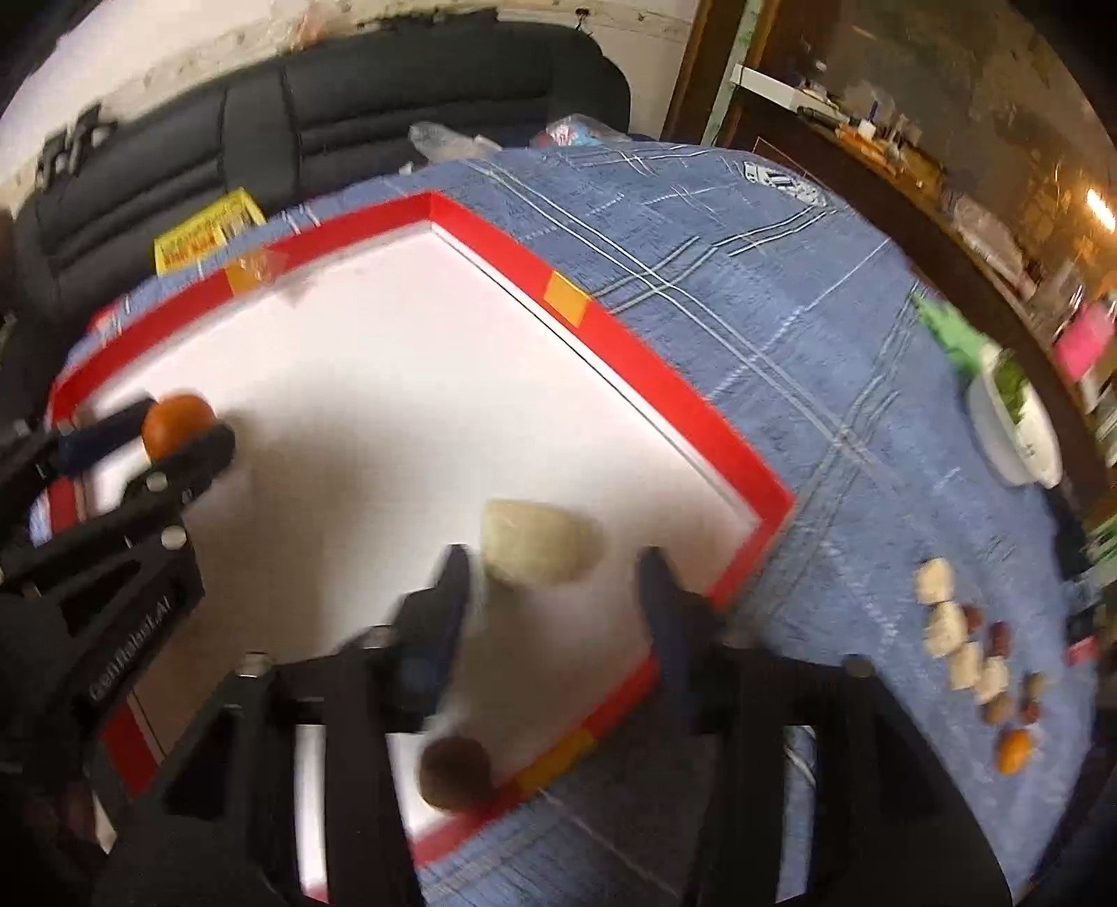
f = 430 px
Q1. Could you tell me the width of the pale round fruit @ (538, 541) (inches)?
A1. Probably around 1.1in.

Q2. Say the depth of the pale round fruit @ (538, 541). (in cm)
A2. About 12.6cm.

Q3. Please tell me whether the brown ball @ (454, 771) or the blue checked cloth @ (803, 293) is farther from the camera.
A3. I think the blue checked cloth.

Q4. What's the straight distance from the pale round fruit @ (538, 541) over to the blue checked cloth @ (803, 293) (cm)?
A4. Roughly 29.0cm in a straight line.

